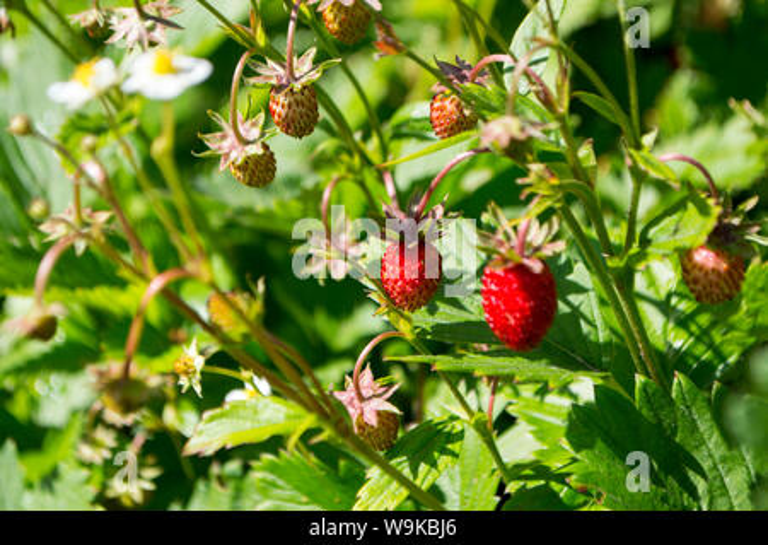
Before I do anything, I need to know how wide the ripe red strawberry at (519, 303) is. Use metres. Number only.
Answer:
0.013
How far do you reckon the green leaf at (710, 451) is from the ripe red strawberry at (519, 303) (metres)? Number only.
Answer:
0.051
What would the strawberry calyx at (284, 74) measure tip to tip (metres)? Number only.
Answer:
0.019
